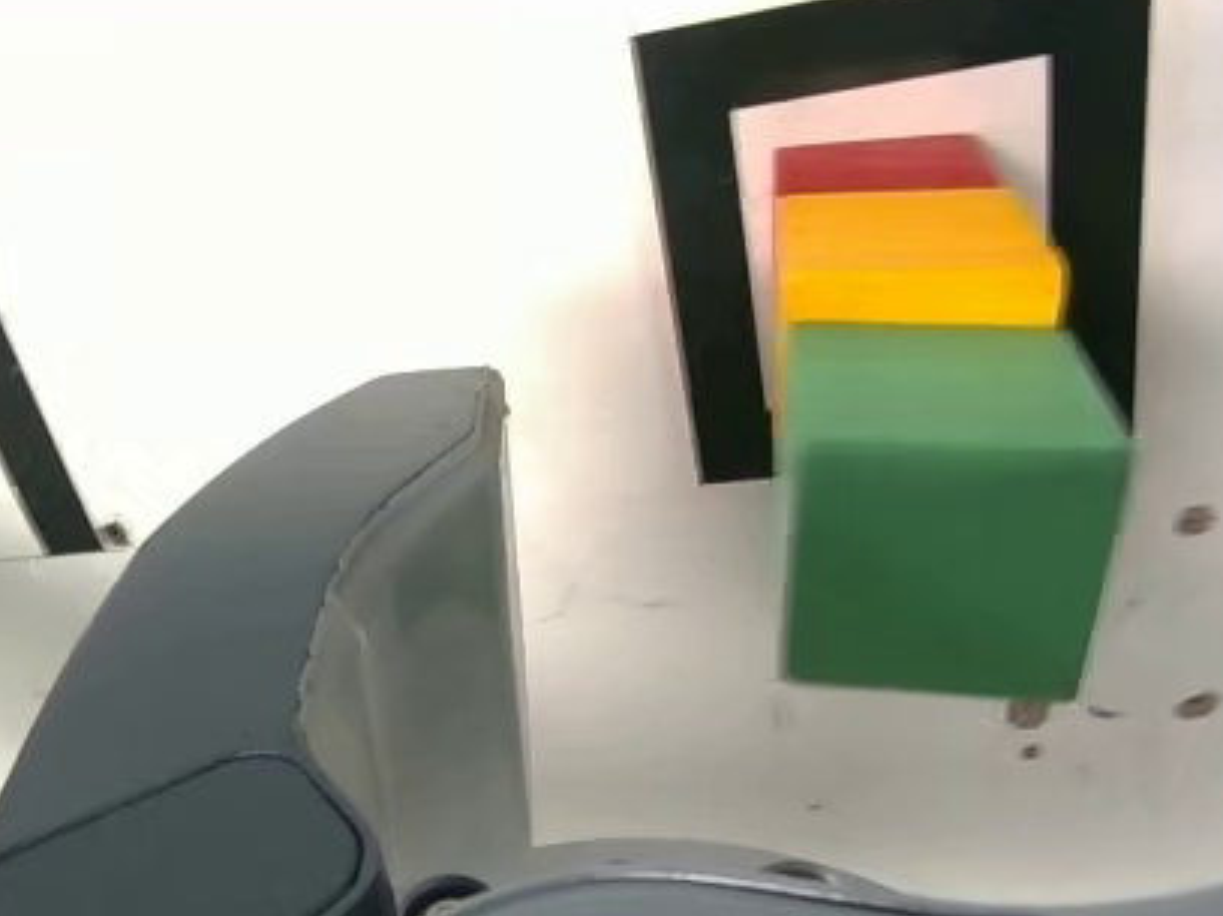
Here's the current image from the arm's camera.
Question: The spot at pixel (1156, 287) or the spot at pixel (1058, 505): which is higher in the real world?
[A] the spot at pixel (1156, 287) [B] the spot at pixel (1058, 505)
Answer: [B]

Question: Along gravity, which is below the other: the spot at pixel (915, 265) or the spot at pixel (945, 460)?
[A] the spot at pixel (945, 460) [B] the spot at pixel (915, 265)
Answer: [B]

